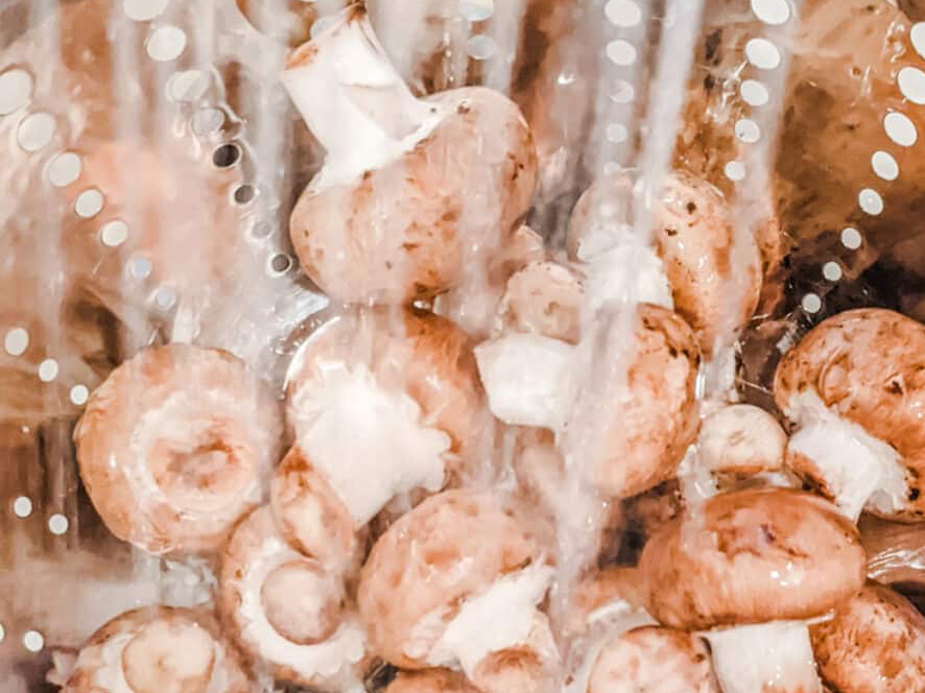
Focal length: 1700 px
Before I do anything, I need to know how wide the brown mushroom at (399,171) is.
approximately 4.3 cm
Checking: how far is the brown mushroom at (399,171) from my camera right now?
approximately 28.1 cm
